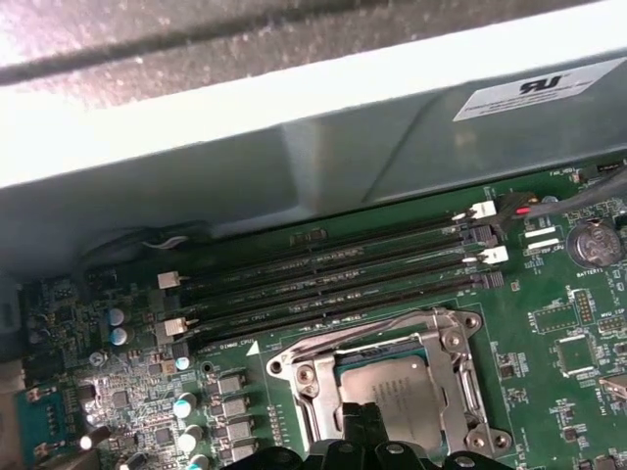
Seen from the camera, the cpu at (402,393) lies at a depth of 0.173 m.
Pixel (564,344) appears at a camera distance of 0.183 m.
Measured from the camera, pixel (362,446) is 0.100 m away.
